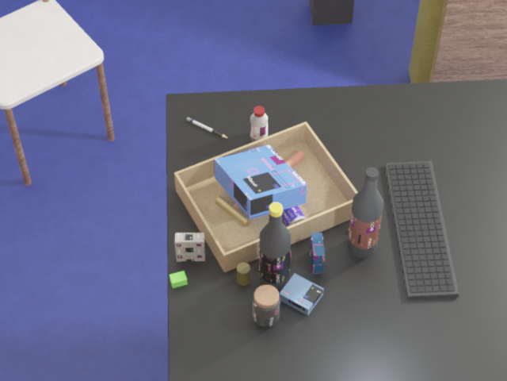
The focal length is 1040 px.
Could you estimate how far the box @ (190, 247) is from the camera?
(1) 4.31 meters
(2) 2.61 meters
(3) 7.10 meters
(2) 2.61 meters
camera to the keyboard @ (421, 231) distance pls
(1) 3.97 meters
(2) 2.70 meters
(2) 2.70 meters
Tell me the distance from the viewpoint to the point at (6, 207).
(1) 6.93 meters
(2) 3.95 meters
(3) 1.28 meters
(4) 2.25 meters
(2) 3.95 meters
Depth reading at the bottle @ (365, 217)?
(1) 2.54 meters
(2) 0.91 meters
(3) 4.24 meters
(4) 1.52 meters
(1) 2.54 meters
